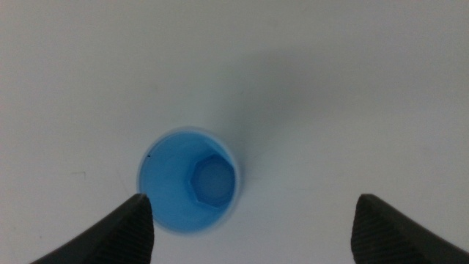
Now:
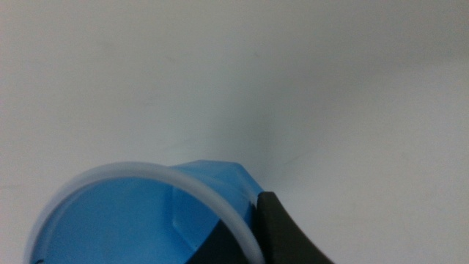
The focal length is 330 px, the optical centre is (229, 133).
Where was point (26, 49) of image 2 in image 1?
[95, 85]
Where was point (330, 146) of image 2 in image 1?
[280, 146]
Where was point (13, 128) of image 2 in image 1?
[83, 134]
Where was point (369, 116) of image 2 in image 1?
[303, 129]
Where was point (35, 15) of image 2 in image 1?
[103, 65]
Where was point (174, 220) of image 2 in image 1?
[185, 188]
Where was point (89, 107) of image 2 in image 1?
[133, 121]
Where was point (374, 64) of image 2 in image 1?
[306, 99]
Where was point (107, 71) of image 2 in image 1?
[146, 100]
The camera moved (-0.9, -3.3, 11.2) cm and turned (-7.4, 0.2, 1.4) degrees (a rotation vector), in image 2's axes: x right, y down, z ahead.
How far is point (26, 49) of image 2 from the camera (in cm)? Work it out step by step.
Match in image 1: (95, 85)
Lens distortion: small
With the camera's turn undone = (95, 85) rotated by (7.4, -0.2, -1.4) degrees = (88, 44)
Disparity in x = 88 - 26 = 62 px
Pixels from centre = 88 - 229 = -141 px
Depth = (focal length * move right - pixels from centre * move ahead) / disparity = (330 * (-0.9) - (-141) * 11.2) / 62 = (-297 - (-1579.2)) / 62 = 1282.2 / 62 = 20.7 cm
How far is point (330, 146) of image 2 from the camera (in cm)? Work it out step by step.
Match in image 1: (280, 146)
Lens distortion: small
With the camera's turn undone = (280, 146) rotated by (7.4, -0.2, -1.4) degrees = (279, 102)
Disparity in x = 279 - 330 = -51 px
Pixels from centre = 279 - 229 = 50 px
Depth = (focal length * move right - pixels from centre * move ahead) / disparity = (330 * (-0.9) - 50 * 11.2) / (-51) = (-297 - 560) / (-51) = -857 / (-51) = 16.8 cm
